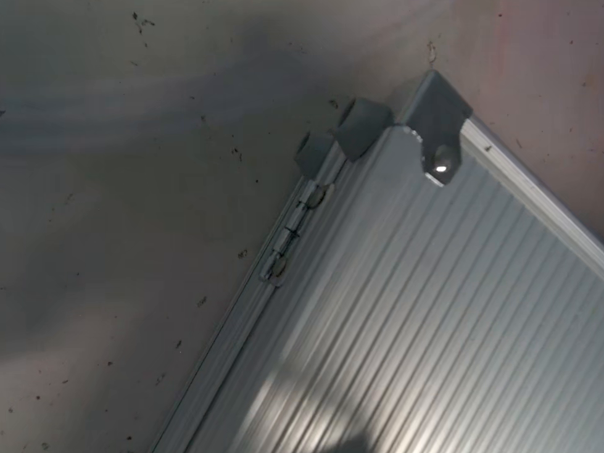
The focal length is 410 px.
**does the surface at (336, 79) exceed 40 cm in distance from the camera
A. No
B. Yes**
A.

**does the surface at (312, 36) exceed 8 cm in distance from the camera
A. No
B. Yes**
B.

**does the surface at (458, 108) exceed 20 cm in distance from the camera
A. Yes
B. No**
B.

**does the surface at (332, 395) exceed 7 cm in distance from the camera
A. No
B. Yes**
B.

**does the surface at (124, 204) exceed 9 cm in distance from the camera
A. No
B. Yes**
B.

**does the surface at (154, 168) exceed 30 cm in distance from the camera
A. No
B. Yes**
A.

